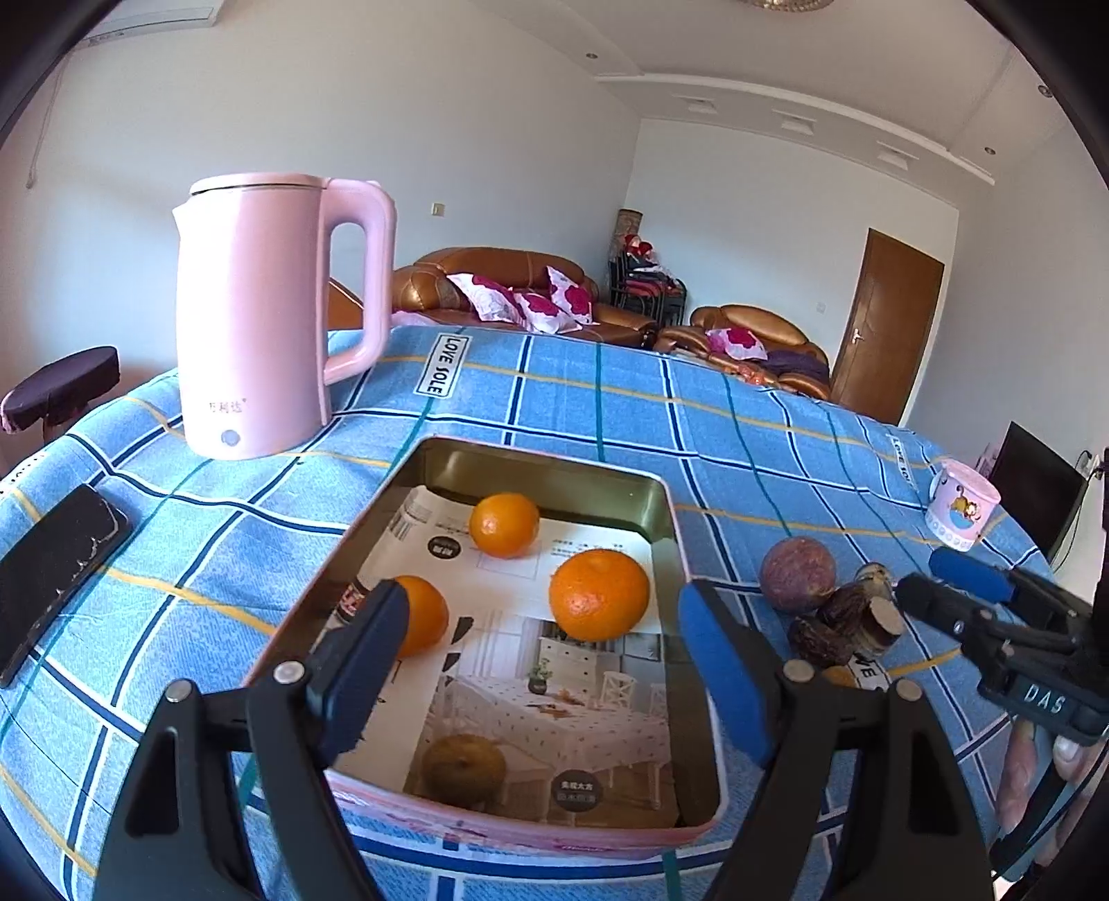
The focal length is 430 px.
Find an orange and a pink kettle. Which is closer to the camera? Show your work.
Orange: at (598, 595), depth ≈ 17.5 cm
Pink kettle: at (256, 370), depth ≈ 24.9 cm
Comparison: 17.5 < 24.9
Answer: orange
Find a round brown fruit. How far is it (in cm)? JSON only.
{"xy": [464, 771], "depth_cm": 12.5}
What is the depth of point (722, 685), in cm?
7.8
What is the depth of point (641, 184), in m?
3.677
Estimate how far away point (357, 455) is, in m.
0.295
